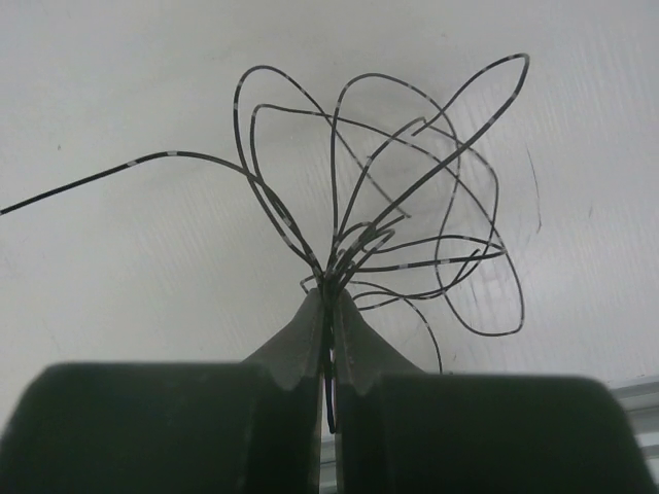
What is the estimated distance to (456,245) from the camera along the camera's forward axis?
262 mm

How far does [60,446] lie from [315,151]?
0.249 m

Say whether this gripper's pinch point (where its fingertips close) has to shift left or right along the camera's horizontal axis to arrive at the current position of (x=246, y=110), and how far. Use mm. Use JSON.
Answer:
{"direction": "left", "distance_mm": 56}

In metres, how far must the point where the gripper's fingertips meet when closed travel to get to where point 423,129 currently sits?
0.152

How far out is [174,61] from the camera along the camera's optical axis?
269 mm

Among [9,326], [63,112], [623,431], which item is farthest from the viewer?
[9,326]

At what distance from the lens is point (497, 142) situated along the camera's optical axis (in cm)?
24.9

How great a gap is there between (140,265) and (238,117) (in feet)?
0.434

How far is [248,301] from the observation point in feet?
0.954

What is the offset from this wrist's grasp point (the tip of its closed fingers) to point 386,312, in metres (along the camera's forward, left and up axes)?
(0.129, -0.039, -0.027)

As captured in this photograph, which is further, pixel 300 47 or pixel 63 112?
pixel 63 112

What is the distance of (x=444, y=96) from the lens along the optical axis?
9.78 inches

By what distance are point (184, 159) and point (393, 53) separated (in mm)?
156

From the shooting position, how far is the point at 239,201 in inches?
10.89

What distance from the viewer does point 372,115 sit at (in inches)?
10.10

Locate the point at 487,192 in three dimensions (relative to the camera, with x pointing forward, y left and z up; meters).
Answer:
(0.255, -0.100, 0.036)

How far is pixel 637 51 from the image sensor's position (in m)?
0.230

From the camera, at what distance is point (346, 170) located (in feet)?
0.864

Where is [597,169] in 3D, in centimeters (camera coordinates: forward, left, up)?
(24.2, -16.3, 4.9)

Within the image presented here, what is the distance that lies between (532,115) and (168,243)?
259 mm

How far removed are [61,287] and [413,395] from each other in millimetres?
360

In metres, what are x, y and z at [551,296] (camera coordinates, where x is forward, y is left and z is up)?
(0.263, -0.146, -0.032)

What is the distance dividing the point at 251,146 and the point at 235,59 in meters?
0.058

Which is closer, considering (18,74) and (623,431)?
(623,431)

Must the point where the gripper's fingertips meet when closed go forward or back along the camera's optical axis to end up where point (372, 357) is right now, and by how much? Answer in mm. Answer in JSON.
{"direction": "back", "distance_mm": 68}

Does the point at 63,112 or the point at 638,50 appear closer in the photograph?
the point at 638,50

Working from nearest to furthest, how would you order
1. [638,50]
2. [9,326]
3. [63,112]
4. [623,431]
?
[623,431]
[638,50]
[63,112]
[9,326]
